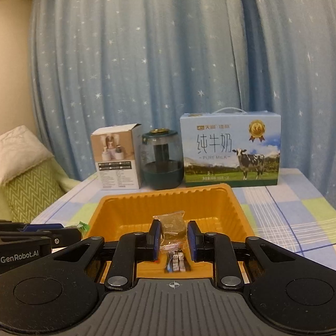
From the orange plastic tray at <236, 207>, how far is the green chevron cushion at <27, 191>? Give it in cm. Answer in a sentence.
Taking depth into account, the orange plastic tray at <236, 207> and the green chevron cushion at <27, 191> are 115 centimetres apart.
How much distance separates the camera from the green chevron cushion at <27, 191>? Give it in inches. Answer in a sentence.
The green chevron cushion at <27, 191> has a depth from the camera of 37 inches.
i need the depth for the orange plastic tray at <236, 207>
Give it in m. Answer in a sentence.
The orange plastic tray at <236, 207> has a depth from the camera of 0.31 metres.
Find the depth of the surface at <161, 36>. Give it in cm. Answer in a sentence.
The surface at <161, 36> lies at roughly 68 centimetres from the camera.
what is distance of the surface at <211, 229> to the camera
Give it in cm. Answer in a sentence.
Seen from the camera, the surface at <211, 229> lies at a depth of 36 centimetres.
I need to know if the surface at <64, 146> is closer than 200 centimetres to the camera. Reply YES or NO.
YES.
